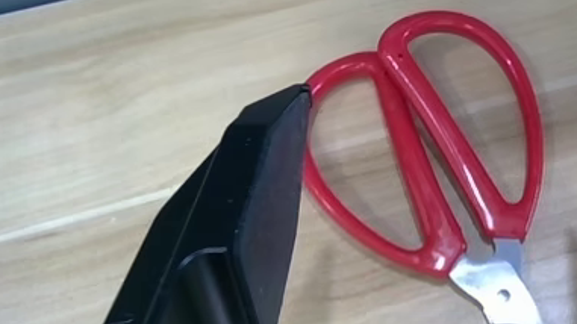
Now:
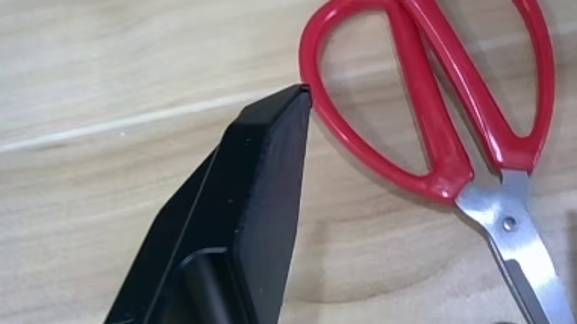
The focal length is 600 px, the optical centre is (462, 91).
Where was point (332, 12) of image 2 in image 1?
[319, 83]
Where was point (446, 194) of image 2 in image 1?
[439, 267]
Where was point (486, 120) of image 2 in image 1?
[476, 185]
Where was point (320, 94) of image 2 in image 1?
[309, 170]
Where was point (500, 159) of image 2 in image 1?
[492, 227]
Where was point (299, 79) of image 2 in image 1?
hidden
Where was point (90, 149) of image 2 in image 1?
[82, 236]
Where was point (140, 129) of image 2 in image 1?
[132, 213]
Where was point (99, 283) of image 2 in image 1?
out of view
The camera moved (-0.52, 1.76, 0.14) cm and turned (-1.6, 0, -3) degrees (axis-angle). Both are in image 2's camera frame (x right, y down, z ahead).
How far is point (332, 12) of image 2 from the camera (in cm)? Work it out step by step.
In image 1: (319, 83)
Lens distortion: small
Corrected for the turn = (319, 83) rotated by (1.6, 0, 3) degrees = (320, 59)
Parallax in y = 59 - 12 = 47 px
Pixels from centre = 59 - 91 = -32 px
Depth = (focal length · move down - pixels from centre · move ahead) / parallax = (600 · 1.76 - (-32) · 0.14) / 47 = (1056 - (-4.48)) / 47 = 1060.48 / 47 = 22.6 cm
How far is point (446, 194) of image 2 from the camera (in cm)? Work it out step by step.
In image 1: (439, 267)
Lens distortion: small
Corrected for the turn = (439, 267) rotated by (1.6, 0, 3) degrees = (431, 248)
Parallax in y = 248 - 194 = 54 px
Pixels from centre = 248 - 91 = 157 px
Depth = (focal length · move down - pixels from centre · move ahead) / parallax = (600 · 1.76 - 157 · 0.14) / 54 = (1056 - 21.98) / 54 = 1034.02 / 54 = 19.1 cm
